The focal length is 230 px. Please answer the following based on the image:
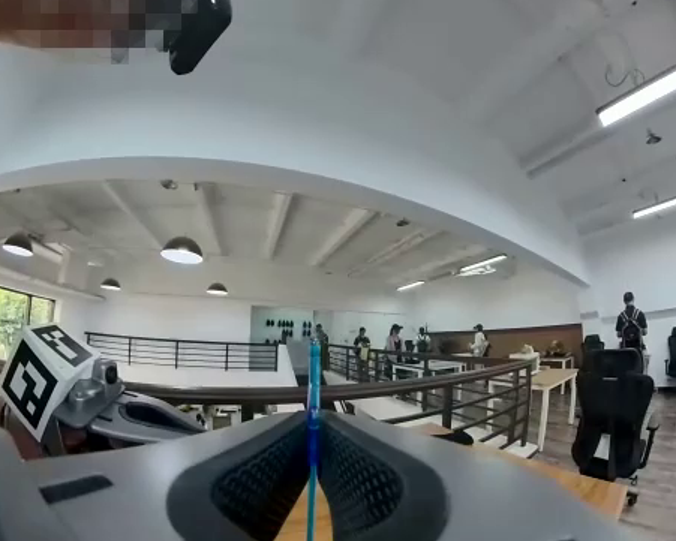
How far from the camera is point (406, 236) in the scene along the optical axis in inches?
194.39

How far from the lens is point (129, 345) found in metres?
4.39

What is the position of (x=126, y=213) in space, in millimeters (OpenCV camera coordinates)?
(-4103, -1288, 3411)

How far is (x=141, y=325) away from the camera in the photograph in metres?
4.59

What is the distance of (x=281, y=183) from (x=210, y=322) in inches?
207.97

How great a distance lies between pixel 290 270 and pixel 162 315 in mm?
3634

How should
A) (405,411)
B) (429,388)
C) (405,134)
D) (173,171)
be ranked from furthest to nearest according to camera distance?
(405,411) > (405,134) > (429,388) > (173,171)

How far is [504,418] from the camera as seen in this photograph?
1.99 m

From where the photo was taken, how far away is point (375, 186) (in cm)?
141.2

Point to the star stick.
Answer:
(311, 495)

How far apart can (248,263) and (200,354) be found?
282.3 centimetres

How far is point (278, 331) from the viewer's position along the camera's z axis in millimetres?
5683

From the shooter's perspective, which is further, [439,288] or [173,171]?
[439,288]

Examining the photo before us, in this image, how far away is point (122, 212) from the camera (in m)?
3.33

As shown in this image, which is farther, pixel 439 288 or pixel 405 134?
pixel 439 288

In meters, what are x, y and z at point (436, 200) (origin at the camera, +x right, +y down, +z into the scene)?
(0.730, -0.531, 1.622)

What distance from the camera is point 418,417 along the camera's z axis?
1.22 m

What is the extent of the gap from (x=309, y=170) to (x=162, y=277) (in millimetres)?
5581
